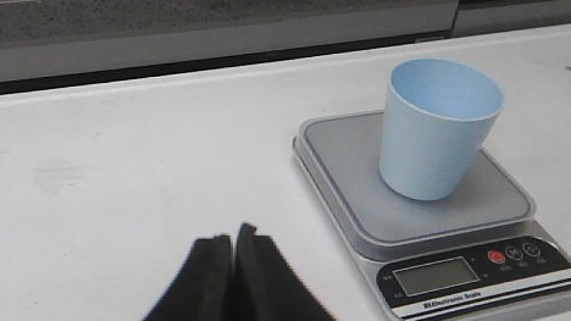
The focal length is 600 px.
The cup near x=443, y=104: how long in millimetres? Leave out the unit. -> 101
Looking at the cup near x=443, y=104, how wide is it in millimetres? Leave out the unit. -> 64
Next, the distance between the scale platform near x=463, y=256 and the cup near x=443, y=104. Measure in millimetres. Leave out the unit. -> 110
